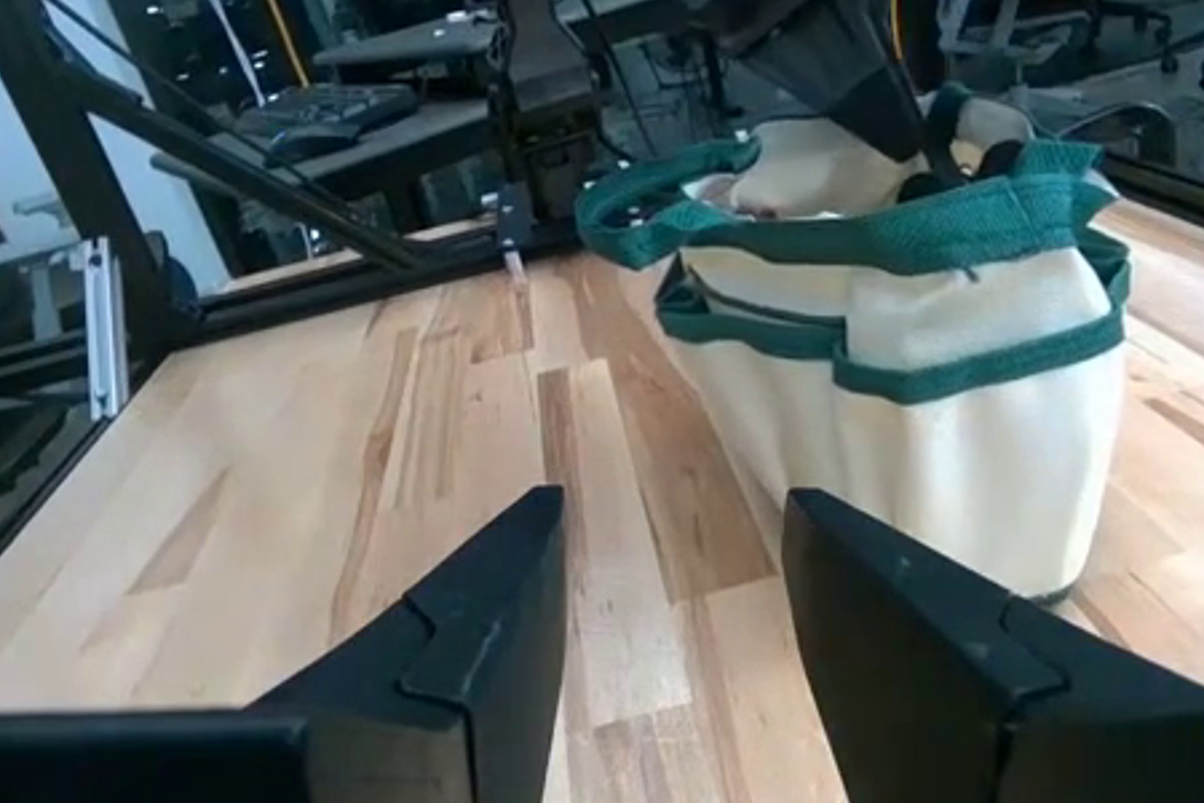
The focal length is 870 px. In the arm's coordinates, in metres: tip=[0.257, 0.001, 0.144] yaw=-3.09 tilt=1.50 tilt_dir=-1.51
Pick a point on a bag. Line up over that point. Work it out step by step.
Bag: at (897, 338)
Going straight down, the gripper lands: below the image
Gap right in the image ~ 0.058 m
Gap up in the image ~ 0.112 m
Image right, in the arm's axes = (cos(yaw), sin(yaw)) = (cos(-3.09), sin(-3.09)) = (-0.999, -0.052)
Image up, in the arm's axes = (-sin(yaw), cos(yaw)) = (0.052, -0.999)
Move = gap right * image right + gap up * image up = 0.058 * (-0.999, -0.052) + 0.112 * (0.052, -0.999) = (-0.052, -0.115) m
Target = tip + move = (0.257, 0.001) + (-0.052, -0.115) = (0.205, -0.114) m
Length of the move = sqrt((-0.052)**2 + (-0.115)**2) = 0.126 m
Lined up before the move (within 0.02 m)? 0.126 >= 0.02, so no
